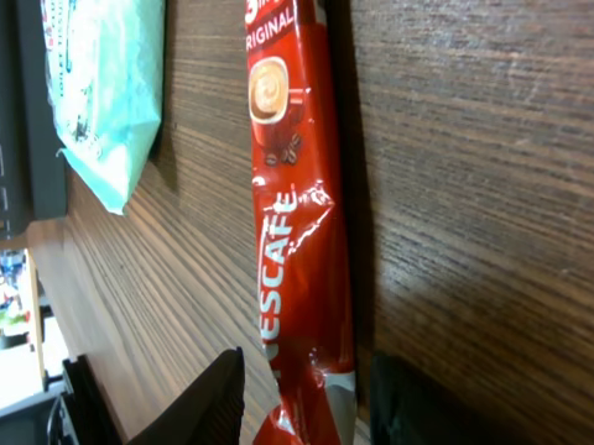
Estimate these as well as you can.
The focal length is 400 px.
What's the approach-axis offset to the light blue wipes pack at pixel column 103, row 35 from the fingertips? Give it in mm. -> 99 mm
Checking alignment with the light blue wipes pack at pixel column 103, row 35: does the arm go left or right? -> left
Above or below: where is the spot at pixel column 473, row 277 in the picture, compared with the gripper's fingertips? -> above
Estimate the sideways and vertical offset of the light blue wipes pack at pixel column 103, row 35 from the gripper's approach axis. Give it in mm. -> left: 80 mm, up: 73 mm
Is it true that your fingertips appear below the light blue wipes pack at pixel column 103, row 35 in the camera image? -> yes
